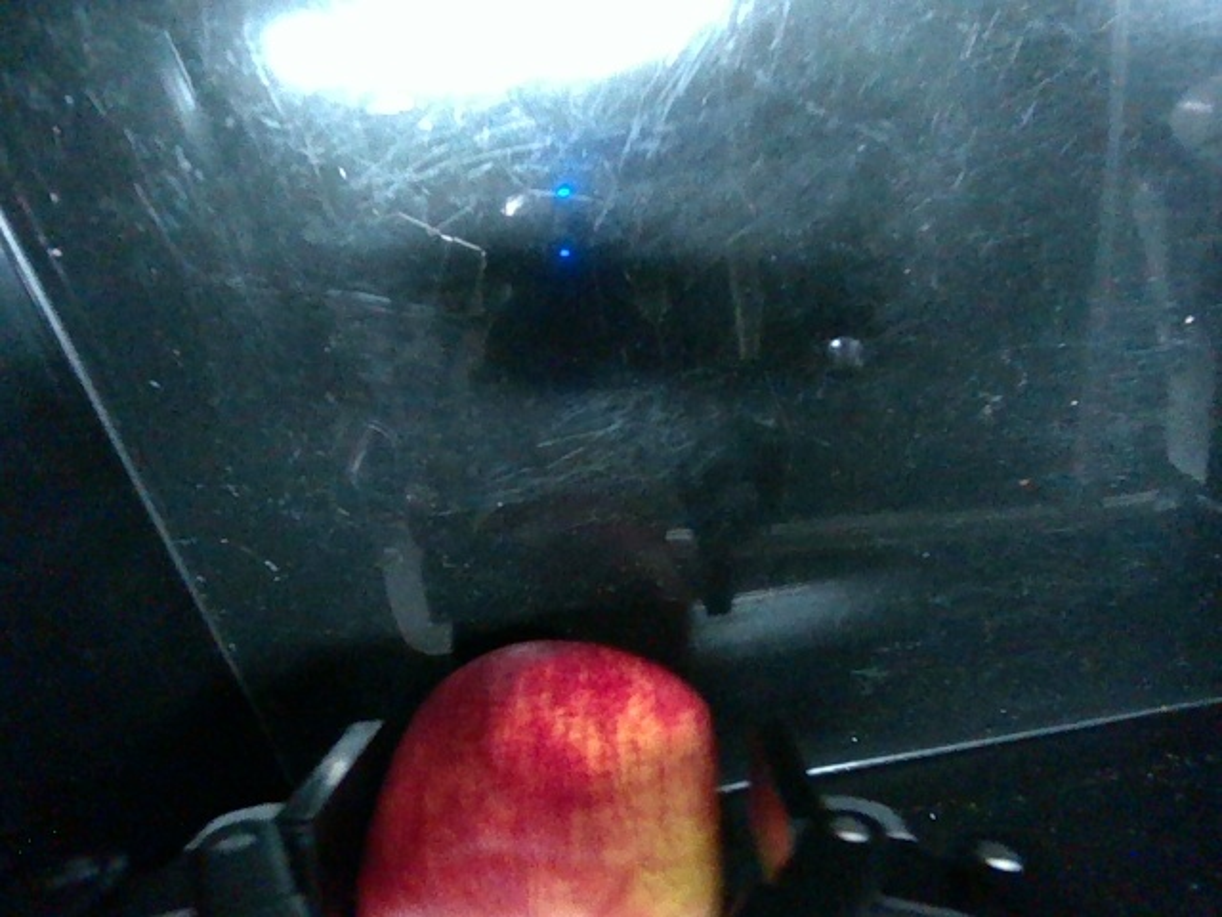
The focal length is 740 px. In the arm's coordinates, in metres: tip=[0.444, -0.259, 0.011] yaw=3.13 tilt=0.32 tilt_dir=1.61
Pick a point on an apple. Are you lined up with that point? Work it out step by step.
Apple: pixel (545, 784)
Where the gripper would land: (573, 690)
Offset right in the picture ≈ -0.002 m
Offset up in the picture ≈ 0.019 m (as if seen from straight overhead; perspective puts the point's pixel below the landing spot)
Picture right, in the arm's axes = (cos(yaw), sin(yaw)) = (cos(3.13), sin(3.13)) = (-1.000, 0.012)
Picture up, in the arm's axes = (-sin(yaw), cos(yaw)) = (-0.012, -1.000)
Move = offset right * picture right + offset up * picture up = -0.002 * (-1.000, 0.012) + 0.019 * (-0.012, -1.000) = (0.002, -0.019) m
Goal = tip + move = (0.444, -0.259) + (0.002, -0.019) = (0.446, -0.278) m
Length of the move = sqrt(0.002^2 + (-0.019)^2) = 0.019 m
Lined up (within 0.02 m)? 0.019 < 0.02, so yes
